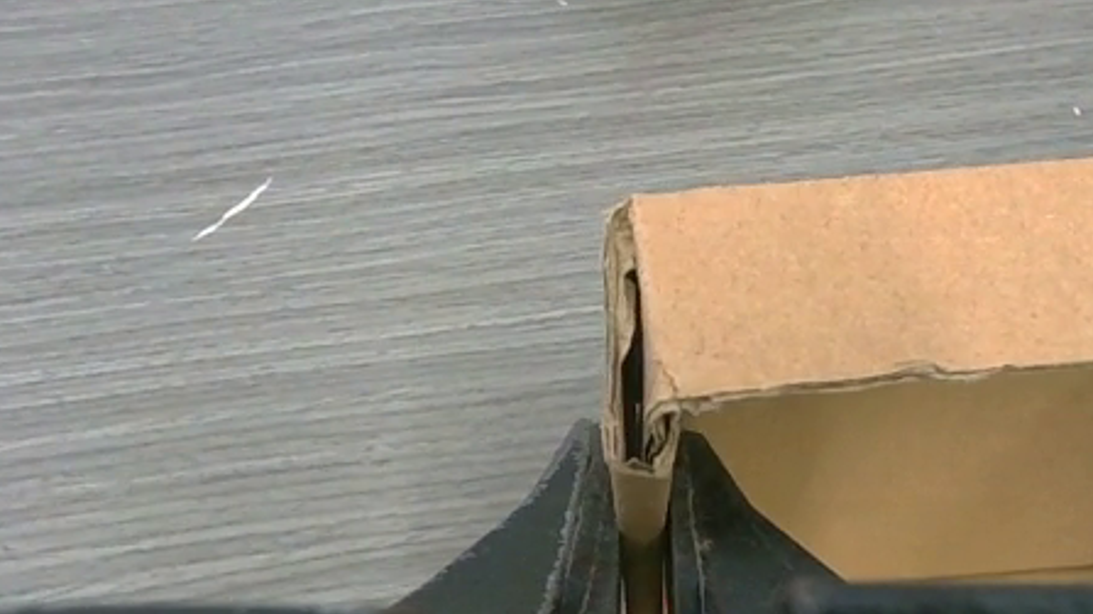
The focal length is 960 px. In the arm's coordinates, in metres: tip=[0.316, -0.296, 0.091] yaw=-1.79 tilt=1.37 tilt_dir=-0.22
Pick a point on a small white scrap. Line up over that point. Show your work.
Small white scrap: pixel (231, 211)
Where the gripper would land: (643, 457)
Offset right in the image: about -0.113 m
Offset up in the image: about 0.099 m
Image right, in the arm's axes = (cos(yaw), sin(yaw)) = (cos(-1.79), sin(-1.79)) = (-0.217, -0.976)
Image up, in the arm's axes = (-sin(yaw), cos(yaw)) = (0.976, -0.217)
Move = offset right * image right + offset up * image up = -0.113 * (-0.217, -0.976) + 0.099 * (0.976, -0.217) = (0.121, 0.089) m
New position = tip + move = (0.316, -0.296) + (0.121, 0.089) = (0.437, -0.207) m
Length of the move = sqrt(0.121^2 + 0.089^2) = 0.150 m
Lined up before moving (within 0.02 m)? 0.150 >= 0.02, so no
